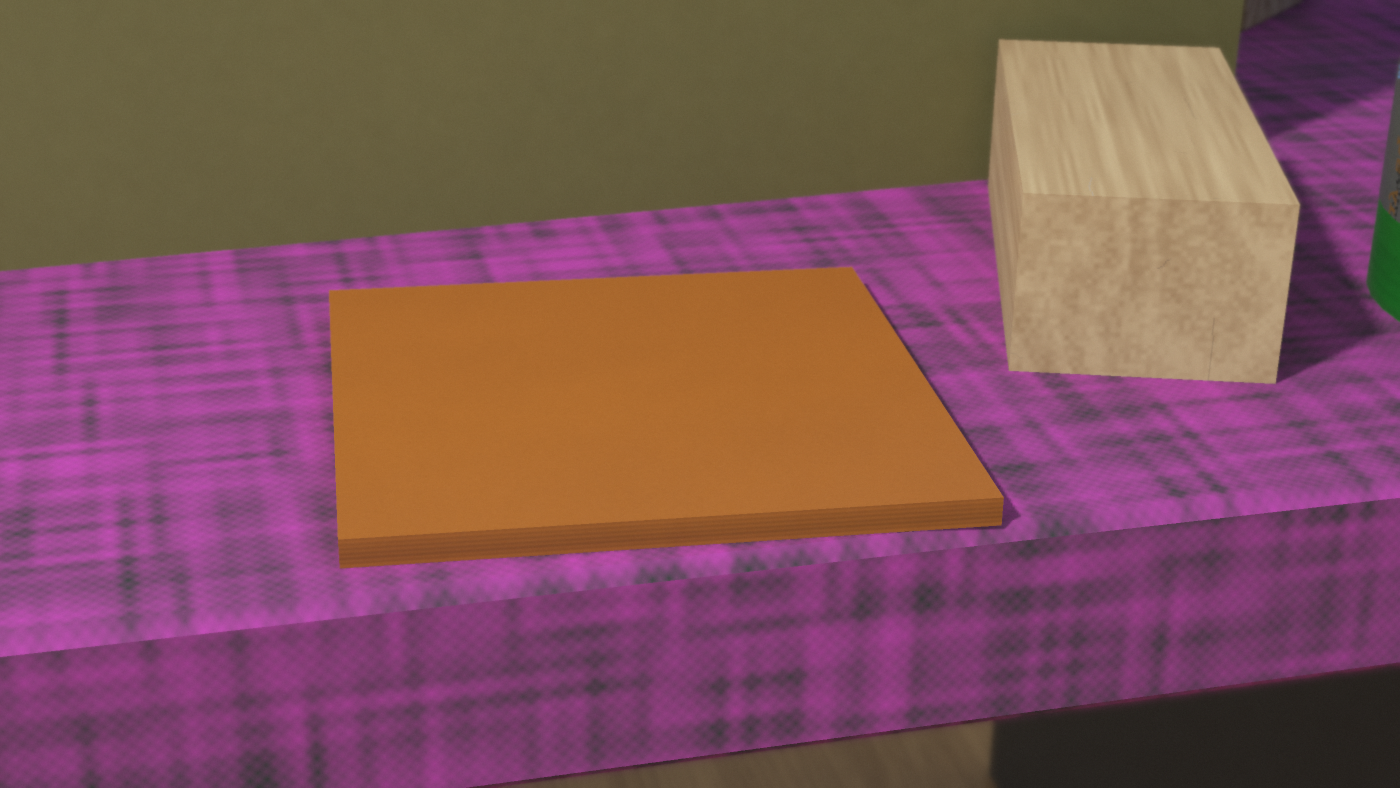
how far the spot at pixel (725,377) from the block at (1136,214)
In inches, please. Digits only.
2.5

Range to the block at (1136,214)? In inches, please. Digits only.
12.1

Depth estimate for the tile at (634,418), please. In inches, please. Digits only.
11.5

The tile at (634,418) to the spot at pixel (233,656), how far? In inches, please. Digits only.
2.6

